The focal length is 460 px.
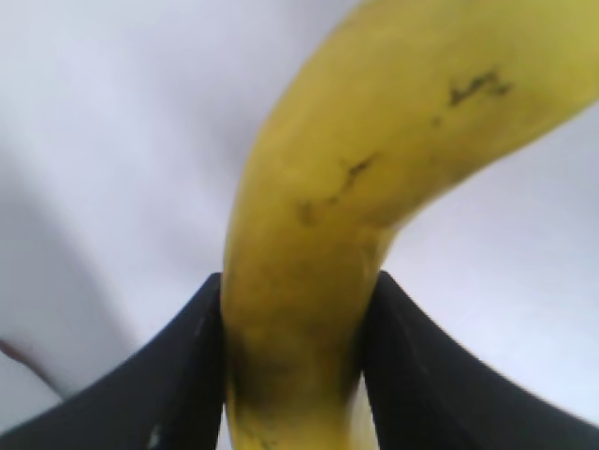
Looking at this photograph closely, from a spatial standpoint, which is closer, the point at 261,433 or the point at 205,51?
the point at 261,433

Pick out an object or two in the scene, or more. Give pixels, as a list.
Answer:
- banana [374,159]

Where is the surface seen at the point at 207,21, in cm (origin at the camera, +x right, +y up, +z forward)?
(-3.9, 7.7, 19.1)

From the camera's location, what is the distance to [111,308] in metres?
0.228

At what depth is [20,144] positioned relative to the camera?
0.754ft

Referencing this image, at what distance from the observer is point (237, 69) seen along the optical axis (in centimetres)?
19.2

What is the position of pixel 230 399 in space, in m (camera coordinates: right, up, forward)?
(-0.017, -0.045, 0.108)

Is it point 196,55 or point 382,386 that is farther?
point 196,55

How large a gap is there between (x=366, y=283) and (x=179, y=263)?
14.2 cm

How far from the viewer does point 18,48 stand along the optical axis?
22.0 cm

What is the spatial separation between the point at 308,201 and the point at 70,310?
0.203 metres

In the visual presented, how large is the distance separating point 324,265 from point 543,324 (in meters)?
0.136

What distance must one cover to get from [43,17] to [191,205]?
11.0 centimetres

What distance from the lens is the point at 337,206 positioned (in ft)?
0.257

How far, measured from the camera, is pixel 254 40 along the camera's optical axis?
187 mm

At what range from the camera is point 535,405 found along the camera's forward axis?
6.5 cm

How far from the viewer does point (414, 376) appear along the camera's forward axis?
0.076m

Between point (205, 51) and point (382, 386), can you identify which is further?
point (205, 51)
